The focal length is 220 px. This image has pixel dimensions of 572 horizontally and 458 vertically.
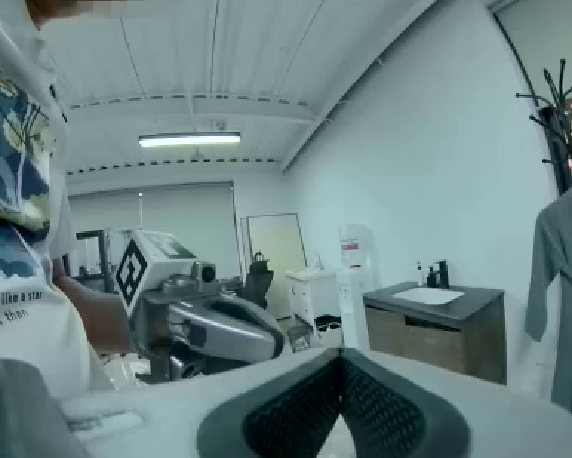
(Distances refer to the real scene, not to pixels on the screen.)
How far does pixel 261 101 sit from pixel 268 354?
9.205 ft

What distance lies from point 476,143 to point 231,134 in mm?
2476

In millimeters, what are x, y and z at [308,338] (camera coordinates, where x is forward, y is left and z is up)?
(2182, -201, -1136)

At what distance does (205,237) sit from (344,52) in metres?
3.36

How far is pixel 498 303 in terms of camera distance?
782 mm

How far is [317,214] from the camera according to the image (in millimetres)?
3101

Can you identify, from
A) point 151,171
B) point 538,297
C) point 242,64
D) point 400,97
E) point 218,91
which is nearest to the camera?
point 538,297

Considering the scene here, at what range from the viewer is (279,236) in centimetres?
383.6

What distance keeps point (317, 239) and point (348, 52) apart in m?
2.32

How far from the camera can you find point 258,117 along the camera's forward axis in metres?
2.51

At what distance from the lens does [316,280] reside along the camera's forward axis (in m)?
2.53

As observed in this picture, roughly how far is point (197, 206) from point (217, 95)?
2.08 metres

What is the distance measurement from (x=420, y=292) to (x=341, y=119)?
2.00 m

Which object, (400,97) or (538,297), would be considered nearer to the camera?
(538,297)

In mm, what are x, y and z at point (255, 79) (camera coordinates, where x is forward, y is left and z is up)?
(2092, 369, 1507)

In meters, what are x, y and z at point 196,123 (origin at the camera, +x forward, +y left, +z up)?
(2.773, 1.192, 1.329)

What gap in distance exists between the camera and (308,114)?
263.6 cm

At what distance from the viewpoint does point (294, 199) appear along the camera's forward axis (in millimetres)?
4060

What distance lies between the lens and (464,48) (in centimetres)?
86.5

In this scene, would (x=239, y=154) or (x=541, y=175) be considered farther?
(x=239, y=154)

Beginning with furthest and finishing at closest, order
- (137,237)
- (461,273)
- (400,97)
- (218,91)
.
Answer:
(218,91), (400,97), (461,273), (137,237)

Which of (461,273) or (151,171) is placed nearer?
(461,273)

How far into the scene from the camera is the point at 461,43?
87.5 centimetres
